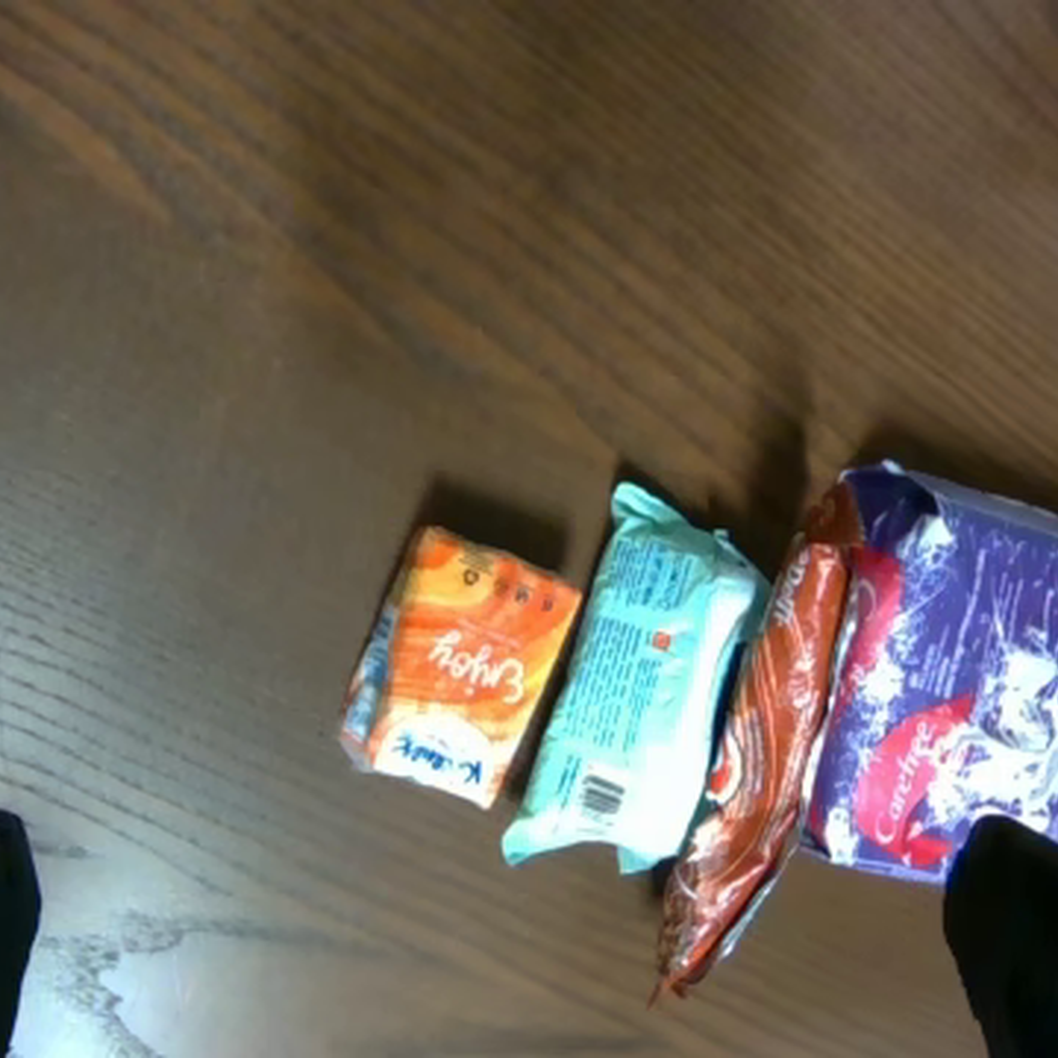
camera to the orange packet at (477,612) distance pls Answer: ~28.5 centimetres
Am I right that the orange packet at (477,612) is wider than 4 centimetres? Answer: yes
